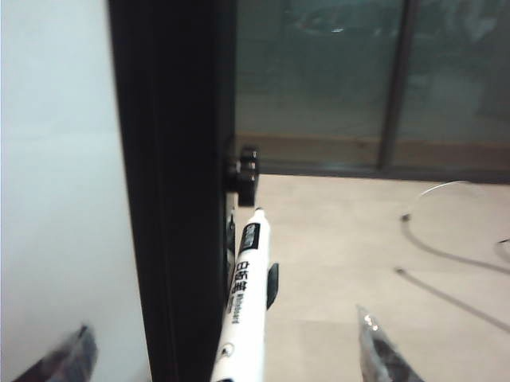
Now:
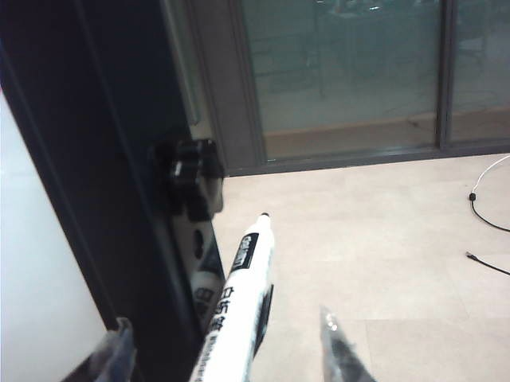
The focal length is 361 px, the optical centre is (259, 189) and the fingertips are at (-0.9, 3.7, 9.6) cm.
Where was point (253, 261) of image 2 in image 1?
[259, 244]
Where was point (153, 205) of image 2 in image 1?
[221, 190]
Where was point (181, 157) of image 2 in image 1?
[239, 158]
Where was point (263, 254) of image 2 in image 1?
[265, 240]
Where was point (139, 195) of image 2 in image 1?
[217, 181]
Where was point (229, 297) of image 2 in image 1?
[247, 268]
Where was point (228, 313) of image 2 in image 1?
[247, 280]
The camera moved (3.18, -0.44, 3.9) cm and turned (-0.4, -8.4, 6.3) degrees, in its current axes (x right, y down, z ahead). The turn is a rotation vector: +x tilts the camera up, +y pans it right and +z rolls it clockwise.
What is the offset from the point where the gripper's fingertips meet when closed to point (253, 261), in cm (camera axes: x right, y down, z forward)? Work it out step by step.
Same point in image 1: (259, 244)
Lens distortion: small
Without the rotation = (259, 244) rotated by (0.4, 8.4, -6.3) degrees = (318, 239)
Disparity in x = 318 - 253 = 65 px
Pixels from centre = 318 - 259 = 59 px
Depth = (focal length × move right - pixels from centre × move ahead) / disparity = (361 × 3.18 - 59 × 3.9) / 65 = (1147.98 - 230.1) / 65 = 917.88 / 65 = 14.1 cm
Right of the camera = (x - centre x) × depth / focal length = (253 - 259) × 14.1 / 361 = -0.2 cm
Down from the camera = (y - centre y) × depth / focal length = (261 - 189) × 14.1 / 361 = 2.8 cm
Offset = (right, down, depth) - fingertips = (-0.2, 2.8, 14.1) - (-0.9, 3.7, 9.6) = (0.7, -0.9, 4.5) cm
If I closed now, would that point be between the fingertips? no
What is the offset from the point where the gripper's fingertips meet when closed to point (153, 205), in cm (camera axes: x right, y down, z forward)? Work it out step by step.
Same point in image 1: (221, 190)
Lens distortion: small
Without the rotation = (221, 190) rotated by (0.4, 8.4, -6.3) degrees = (274, 189)
Disparity in x = 274 - 153 = 121 px
Pixels from centre = 274 - 259 = 15 px
Depth = (focal length × move right - pixels from centre × move ahead) / disparity = (361 × 3.18 - 15 × 3.9) / 121 = (1147.98 - 58.5) / 121 = 1089.48 / 121 = 9.0 cm
Right of the camera = (x - centre x) × depth / focal length = (153 - 259) × 9.0 / 361 = -2.6 cm
Down from the camera = (y - centre y) × depth / focal length = (205 - 189) × 9.0 / 361 = 0.4 cm
Offset = (right, down, depth) - fingertips = (-2.6, 0.4, 9.0) - (-0.9, 3.7, 9.6) = (-1.7, -3.3, -0.6) cm
If I closed now, would that point be between the fingertips? no
